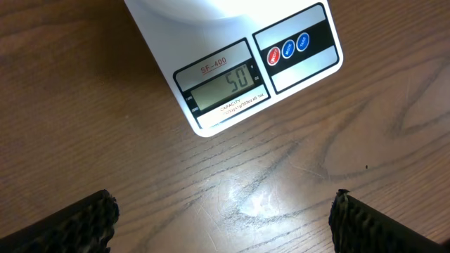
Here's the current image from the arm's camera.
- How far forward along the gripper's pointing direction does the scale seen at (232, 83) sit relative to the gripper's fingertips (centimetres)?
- Around 11.7 cm to go.
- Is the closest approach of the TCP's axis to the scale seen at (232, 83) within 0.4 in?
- no
